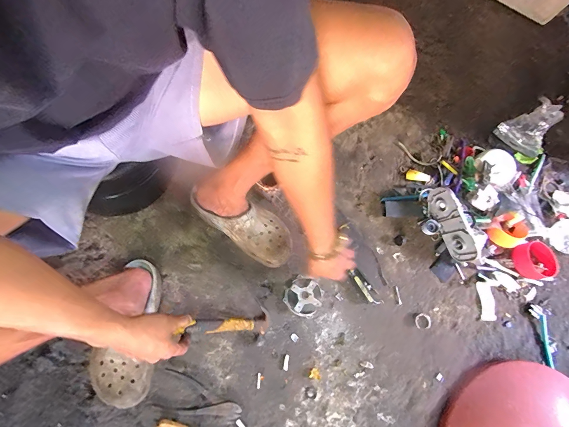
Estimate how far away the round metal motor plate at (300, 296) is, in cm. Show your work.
Edges: (301, 274), (301, 317)
True size ≈ 9.7 cm
Apparent size = 317 − 274 = 43 px
Focal length ≈ 290 px
Depth = focal length × true size / apparent size = 290 × 9.7 / 43 = 65.4 cm
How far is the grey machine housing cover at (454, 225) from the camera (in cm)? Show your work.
Edges: (434, 188), (473, 262)
True size ≈ 20.7 cm
Apparent size = √((473 − 434)² + (262 − 188)²) = 84 px
Depth = focal length × true size / apparent size = 290 × 20.7 / 84 = 71.5 cm
